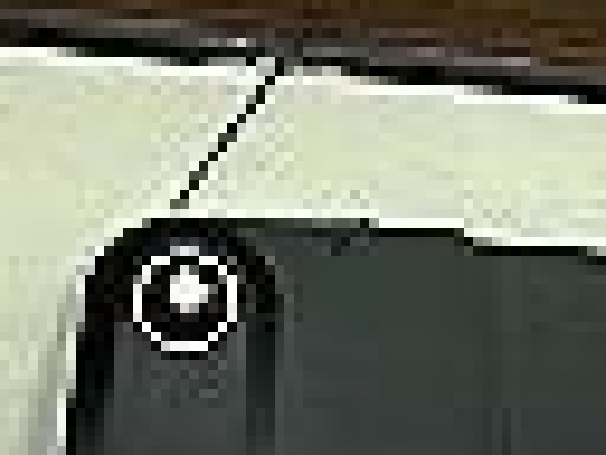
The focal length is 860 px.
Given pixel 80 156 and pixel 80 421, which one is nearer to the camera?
pixel 80 421

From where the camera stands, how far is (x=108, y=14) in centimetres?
83.1

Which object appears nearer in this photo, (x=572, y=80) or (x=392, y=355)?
(x=392, y=355)

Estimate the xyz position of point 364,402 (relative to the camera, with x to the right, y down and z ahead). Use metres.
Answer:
(0.033, 0.092, 0.448)

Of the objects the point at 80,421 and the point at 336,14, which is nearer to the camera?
the point at 80,421

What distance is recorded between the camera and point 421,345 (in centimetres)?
46.3

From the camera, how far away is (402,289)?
47.4 cm

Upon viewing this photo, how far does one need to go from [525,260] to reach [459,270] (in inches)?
2.70

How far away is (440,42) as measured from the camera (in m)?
0.871

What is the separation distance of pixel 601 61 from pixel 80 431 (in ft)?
2.262

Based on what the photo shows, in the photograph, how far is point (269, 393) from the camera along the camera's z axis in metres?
0.444

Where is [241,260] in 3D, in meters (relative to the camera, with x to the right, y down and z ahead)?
(-0.032, 0.018, 0.465)

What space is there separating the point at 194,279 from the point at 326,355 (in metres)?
0.079

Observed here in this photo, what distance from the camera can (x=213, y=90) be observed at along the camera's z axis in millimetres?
806

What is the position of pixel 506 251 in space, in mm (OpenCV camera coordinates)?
(126, 15, 523)

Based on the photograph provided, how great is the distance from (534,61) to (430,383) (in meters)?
0.527

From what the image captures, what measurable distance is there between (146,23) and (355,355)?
19.12 inches

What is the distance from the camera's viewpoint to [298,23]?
85.0cm

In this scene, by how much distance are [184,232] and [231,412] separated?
0.098m

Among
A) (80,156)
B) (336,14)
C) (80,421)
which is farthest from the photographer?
(336,14)

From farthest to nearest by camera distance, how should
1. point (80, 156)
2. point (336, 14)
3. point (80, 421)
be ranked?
point (336, 14) → point (80, 156) → point (80, 421)

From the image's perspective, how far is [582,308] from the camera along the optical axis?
1.708ft

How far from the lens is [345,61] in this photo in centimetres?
84.8
